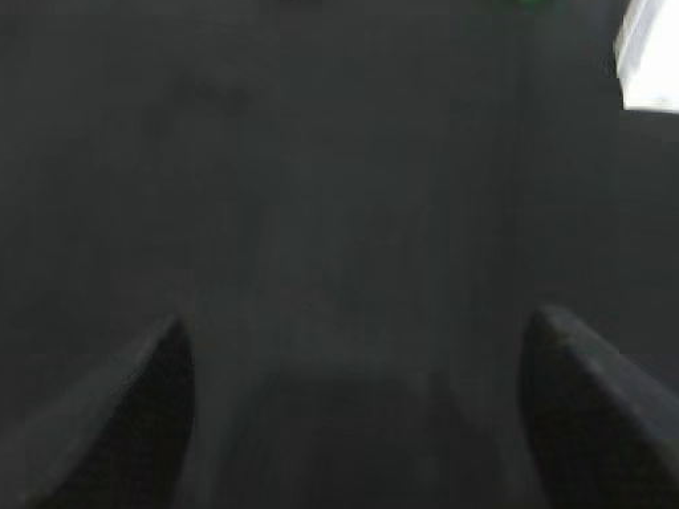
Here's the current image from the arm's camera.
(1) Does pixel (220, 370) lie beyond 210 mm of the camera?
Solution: yes
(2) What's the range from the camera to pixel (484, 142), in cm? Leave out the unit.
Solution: 34.1
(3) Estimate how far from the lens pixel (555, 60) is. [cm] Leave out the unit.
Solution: 37.3
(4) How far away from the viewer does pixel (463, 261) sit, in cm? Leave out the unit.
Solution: 30.5
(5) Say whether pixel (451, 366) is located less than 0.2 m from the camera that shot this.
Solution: no
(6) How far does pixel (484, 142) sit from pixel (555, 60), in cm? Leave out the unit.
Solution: 8.0
